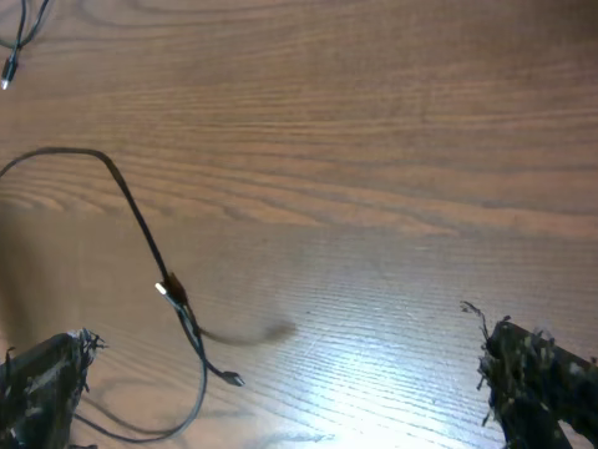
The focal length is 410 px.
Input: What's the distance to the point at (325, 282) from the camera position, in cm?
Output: About 34.8 centimetres from the camera.
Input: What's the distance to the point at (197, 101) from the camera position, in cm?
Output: About 40.2 centimetres from the camera.
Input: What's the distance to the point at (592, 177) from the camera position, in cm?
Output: About 27.6 centimetres from the camera.
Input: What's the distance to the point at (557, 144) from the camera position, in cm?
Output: About 28.3 centimetres from the camera.
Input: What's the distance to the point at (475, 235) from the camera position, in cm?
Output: About 30.3 centimetres from the camera.
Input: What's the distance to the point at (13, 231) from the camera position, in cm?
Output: About 52.6 centimetres from the camera.
